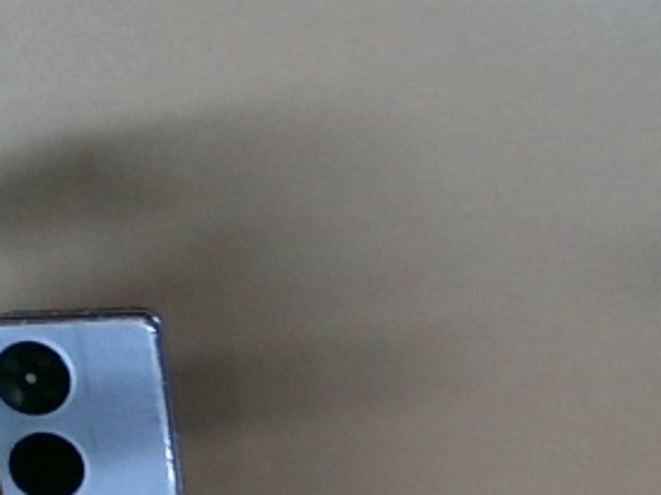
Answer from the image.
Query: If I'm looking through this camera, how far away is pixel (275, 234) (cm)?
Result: Approximately 37.2cm.
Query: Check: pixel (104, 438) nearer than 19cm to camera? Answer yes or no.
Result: No.
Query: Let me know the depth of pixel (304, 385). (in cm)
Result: The depth is 38.6cm.
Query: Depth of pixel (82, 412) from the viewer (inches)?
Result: It's 14.8in away.
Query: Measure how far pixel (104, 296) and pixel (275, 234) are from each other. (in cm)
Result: It comes to 7.5cm.
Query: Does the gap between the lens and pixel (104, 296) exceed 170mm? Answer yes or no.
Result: Yes.
